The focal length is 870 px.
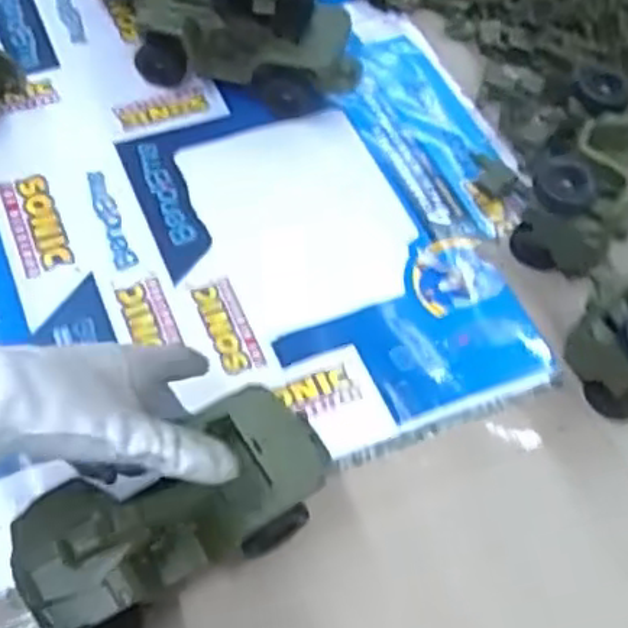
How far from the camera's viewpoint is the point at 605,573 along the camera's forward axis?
54.8cm

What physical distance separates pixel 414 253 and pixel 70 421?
13.23 inches

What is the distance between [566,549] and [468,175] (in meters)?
0.314

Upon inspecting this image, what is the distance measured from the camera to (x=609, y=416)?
1.956ft

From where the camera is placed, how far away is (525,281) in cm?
66.1

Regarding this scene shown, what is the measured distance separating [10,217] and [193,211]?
140 mm

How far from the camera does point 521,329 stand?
0.641m

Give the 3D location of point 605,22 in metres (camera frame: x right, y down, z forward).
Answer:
(0.250, -0.250, 0.743)

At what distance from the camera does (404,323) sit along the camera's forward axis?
2.087ft

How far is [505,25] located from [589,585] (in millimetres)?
489

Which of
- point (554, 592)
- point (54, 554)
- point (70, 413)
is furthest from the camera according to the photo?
point (554, 592)

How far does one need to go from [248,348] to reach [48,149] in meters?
0.246

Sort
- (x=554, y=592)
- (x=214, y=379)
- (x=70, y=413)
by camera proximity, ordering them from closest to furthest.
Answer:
(x=70, y=413) < (x=554, y=592) < (x=214, y=379)

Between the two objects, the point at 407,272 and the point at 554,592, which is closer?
the point at 554,592

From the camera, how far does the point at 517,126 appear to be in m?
0.742

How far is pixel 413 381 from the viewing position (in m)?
0.611

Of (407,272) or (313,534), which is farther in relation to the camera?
(407,272)

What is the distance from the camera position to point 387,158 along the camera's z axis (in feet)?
2.341

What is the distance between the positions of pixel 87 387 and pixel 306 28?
39.8 cm

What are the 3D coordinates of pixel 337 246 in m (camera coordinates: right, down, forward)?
(0.018, -0.051, 0.660)

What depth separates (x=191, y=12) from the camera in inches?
27.66

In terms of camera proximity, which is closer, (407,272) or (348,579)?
(348,579)

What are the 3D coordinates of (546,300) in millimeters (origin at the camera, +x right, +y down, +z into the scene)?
(173, -10, 651)
